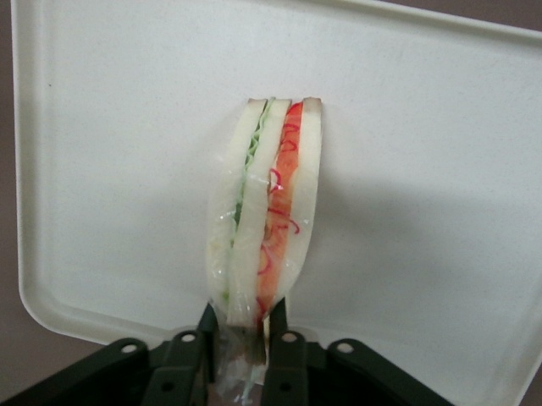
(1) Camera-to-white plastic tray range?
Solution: roughly 22.0 centimeters
